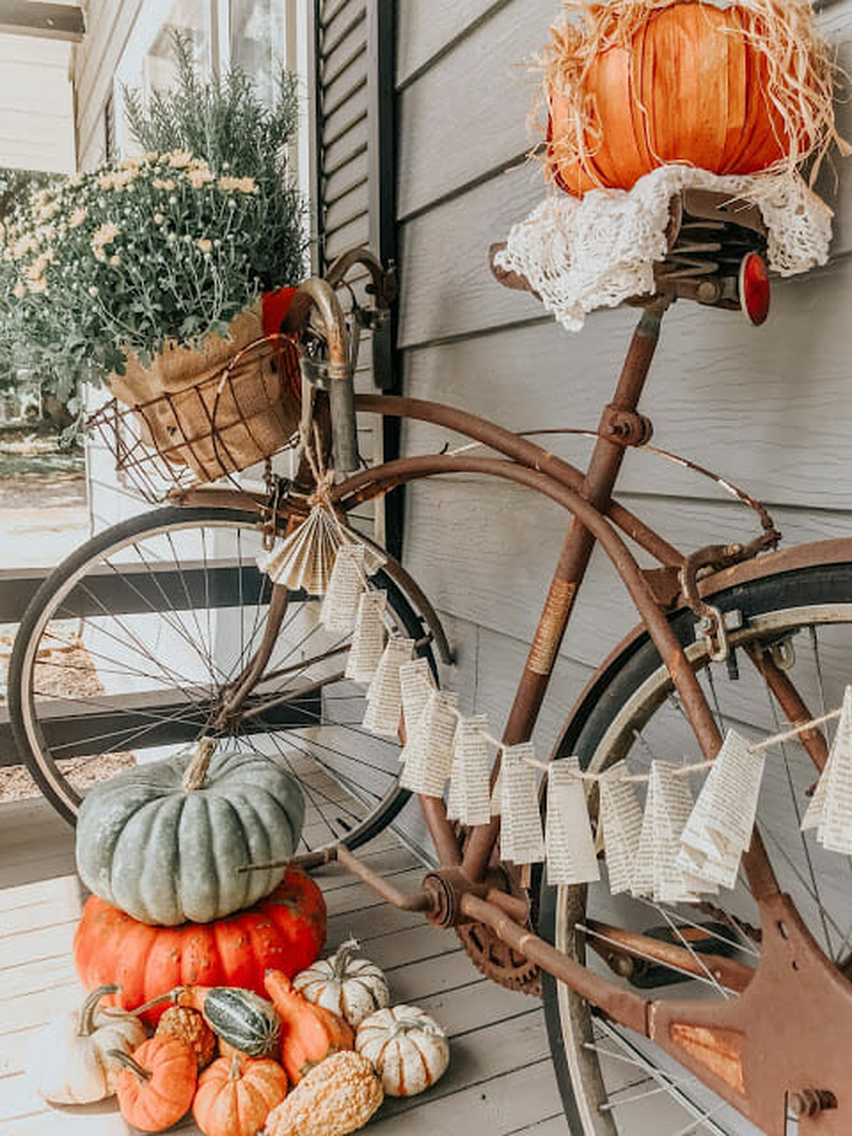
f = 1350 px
The green heirloom pumpkin at (189, 835) is roughly 0.27 metres across.
From the image, the width of the small white pumpkin at (82, 1051) is estimated at 0.12 metres.
Comparing how far the white lace doily at (634, 236) and the small white pumpkin at (82, 1051) are from the camera, the nearer is the white lace doily.
Seen from the camera, the large orange pumpkin at (201, 945) lies at a depth of 1.51 metres.
The picture puts the green heirloom pumpkin at (189, 835) at a depth of 1.52 metres.
A string stretched from the white lace doily at (634, 236) to the green heirloom pumpkin at (189, 835) would measure 0.82 metres.
The estimated length of the large orange pumpkin at (201, 945) is 0.28 metres.
Measured point to point, the small white pumpkin at (82, 1051) and the large orange pumpkin at (201, 945) are 0.17 metres apart.
